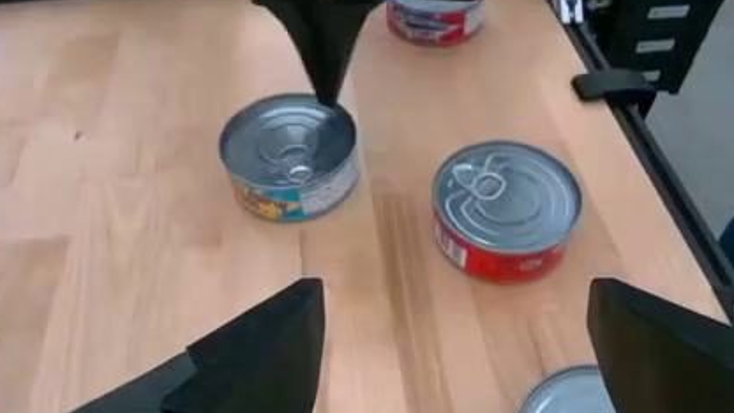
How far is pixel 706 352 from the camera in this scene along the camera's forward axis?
7.1 centimetres

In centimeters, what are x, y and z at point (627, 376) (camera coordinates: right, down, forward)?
(4.3, 2.8, 9.1)

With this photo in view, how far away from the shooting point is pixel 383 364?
0.298 m

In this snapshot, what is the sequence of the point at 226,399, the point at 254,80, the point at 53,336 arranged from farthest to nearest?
the point at 254,80, the point at 53,336, the point at 226,399

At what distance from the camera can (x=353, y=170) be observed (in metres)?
0.369

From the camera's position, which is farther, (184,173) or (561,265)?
(184,173)

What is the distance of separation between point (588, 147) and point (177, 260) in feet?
0.924

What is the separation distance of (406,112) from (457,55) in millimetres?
83

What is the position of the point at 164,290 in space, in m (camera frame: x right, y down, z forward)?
(-0.115, 0.048, 0.334)

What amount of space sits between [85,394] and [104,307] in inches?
1.99

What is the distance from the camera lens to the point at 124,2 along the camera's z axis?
53.5cm

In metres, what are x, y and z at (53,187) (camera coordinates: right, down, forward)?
(-0.207, -0.012, 0.391)

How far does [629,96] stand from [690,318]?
38.8cm

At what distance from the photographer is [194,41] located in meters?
0.491

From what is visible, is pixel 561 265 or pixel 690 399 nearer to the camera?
pixel 690 399

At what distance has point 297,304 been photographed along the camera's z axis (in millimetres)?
93

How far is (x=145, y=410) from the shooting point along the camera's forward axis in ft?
0.203

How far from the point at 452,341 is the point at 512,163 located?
0.368 feet

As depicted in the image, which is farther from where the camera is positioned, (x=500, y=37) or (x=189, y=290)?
(x=500, y=37)

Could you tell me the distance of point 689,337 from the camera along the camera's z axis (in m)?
0.075

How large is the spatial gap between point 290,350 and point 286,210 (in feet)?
0.884

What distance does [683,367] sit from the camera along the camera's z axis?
7.5 cm

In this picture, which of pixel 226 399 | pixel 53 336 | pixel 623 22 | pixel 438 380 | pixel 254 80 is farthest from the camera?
pixel 623 22
